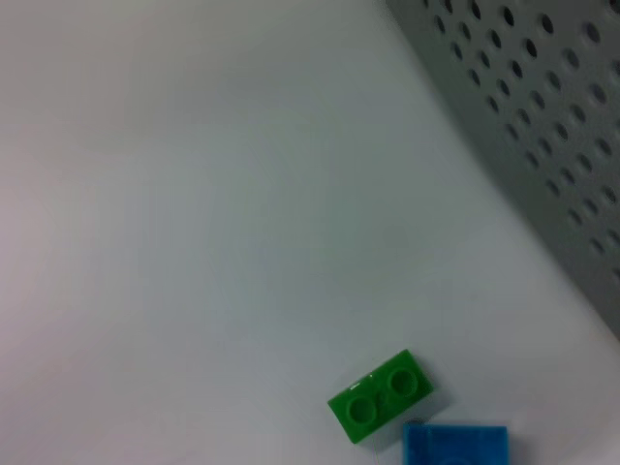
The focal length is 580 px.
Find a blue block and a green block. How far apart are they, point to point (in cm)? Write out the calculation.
Blue block: pixel (431, 445), depth ~ 19.0 cm
Green block: pixel (375, 399), depth ~ 19.4 cm
Gap in the image plane ~ 2.2 cm
Depth gap = 19.4 - 19.0 = 0.4 cm
Distance = sqrt(gap in the image plane**2 + depth gap**2) = sqrt(2.2**2 + 0.4**2) = 2.2 cm
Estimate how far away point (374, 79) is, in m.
0.23
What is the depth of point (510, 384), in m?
0.20
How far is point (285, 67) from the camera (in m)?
0.23
